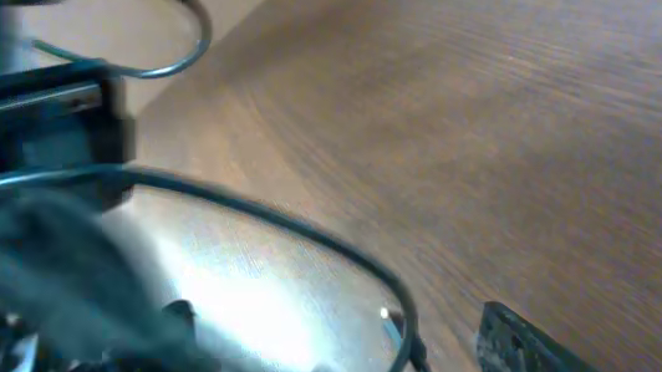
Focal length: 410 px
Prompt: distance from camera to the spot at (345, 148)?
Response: That's 37.5 cm.

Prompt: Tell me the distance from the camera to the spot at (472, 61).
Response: About 35.0 cm from the camera.

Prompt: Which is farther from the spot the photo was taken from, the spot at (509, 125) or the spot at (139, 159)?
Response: The spot at (139, 159), I'd say.

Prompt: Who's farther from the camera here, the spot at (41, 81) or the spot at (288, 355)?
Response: the spot at (288, 355)

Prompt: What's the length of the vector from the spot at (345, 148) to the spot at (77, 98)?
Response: approx 24.7 cm

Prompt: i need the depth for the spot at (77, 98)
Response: It's 15.3 cm away.

